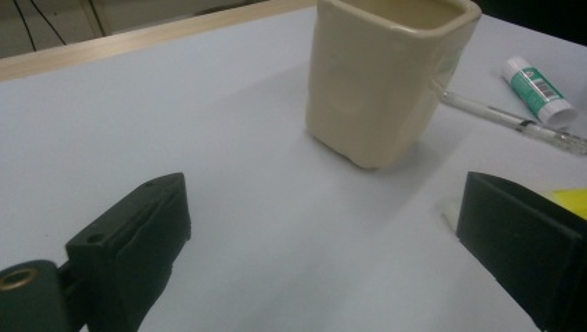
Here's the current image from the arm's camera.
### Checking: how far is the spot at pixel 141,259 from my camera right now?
Roughly 7 cm.

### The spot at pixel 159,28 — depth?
Somewhere near 42 cm.

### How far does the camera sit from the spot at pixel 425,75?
Roughly 17 cm from the viewpoint.

